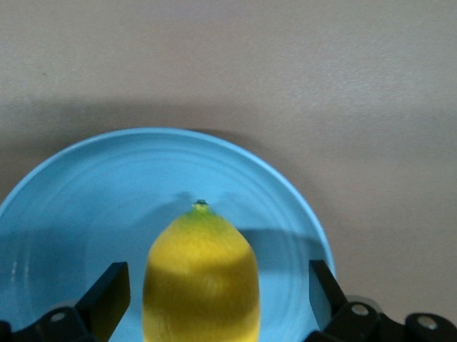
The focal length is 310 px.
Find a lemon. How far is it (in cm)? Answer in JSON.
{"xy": [202, 278], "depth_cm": 13.3}
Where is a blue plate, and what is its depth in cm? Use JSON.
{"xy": [91, 209], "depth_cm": 17.1}
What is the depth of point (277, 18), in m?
0.171
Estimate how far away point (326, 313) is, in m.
0.120
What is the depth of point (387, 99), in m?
0.181
